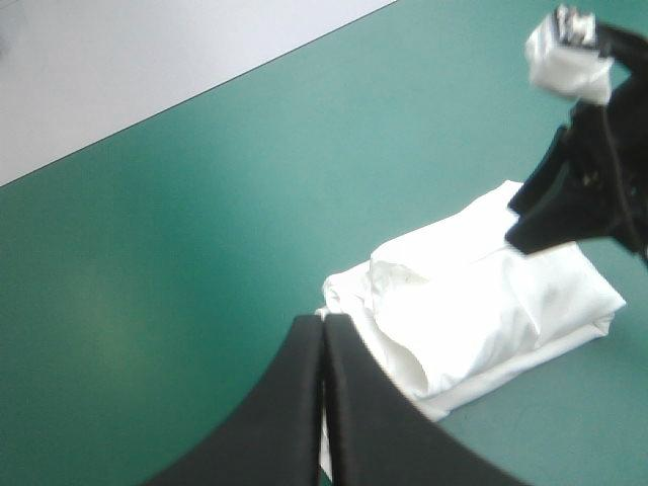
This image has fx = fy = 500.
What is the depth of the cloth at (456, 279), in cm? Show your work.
Actual size ≈ 14.9 cm
Opposite edges: (429, 225), (508, 380)
Apparent size = √((508 − 429)² + (380 − 225)²) = 174 px
Depth = focal length × actual size ÷ apparent size = 500 × 14.9 ÷ 174 = 42.8 cm
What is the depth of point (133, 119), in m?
0.61
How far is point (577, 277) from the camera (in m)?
0.42
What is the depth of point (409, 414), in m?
0.07
